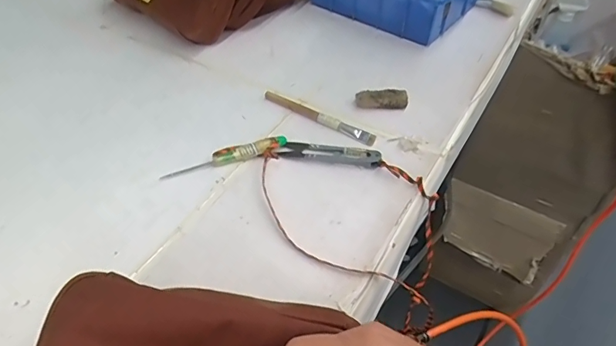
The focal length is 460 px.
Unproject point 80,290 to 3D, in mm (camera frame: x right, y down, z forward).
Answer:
(-129, 67, 260)

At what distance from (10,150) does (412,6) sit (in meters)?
0.453

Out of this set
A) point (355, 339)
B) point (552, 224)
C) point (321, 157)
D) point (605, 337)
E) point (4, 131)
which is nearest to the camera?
point (355, 339)

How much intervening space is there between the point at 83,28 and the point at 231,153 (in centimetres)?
33.8

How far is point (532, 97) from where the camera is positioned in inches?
27.50

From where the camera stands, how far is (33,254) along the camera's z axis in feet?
1.191

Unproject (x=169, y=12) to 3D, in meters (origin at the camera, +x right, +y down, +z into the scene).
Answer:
(-0.166, -0.193, 0.549)

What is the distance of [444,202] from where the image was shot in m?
0.913

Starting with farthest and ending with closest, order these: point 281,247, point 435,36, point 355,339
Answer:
point 435,36 > point 281,247 > point 355,339

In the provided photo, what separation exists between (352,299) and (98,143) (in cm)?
29.9

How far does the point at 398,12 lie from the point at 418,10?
28 millimetres

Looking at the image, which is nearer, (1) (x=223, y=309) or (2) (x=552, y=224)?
(1) (x=223, y=309)

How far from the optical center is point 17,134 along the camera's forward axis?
46.7 cm

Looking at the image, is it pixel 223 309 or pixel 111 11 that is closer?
pixel 223 309

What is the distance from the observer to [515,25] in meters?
0.573

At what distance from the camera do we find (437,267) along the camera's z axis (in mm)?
1118

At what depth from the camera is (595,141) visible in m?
0.678

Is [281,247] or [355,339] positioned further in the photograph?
[281,247]

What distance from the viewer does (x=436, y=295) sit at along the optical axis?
1.168 meters

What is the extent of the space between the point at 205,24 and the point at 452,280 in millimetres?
874

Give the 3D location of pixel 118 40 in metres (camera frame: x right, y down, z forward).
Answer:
(-0.243, -0.170, 0.585)

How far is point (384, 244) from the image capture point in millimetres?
362

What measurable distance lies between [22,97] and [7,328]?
29.5 cm
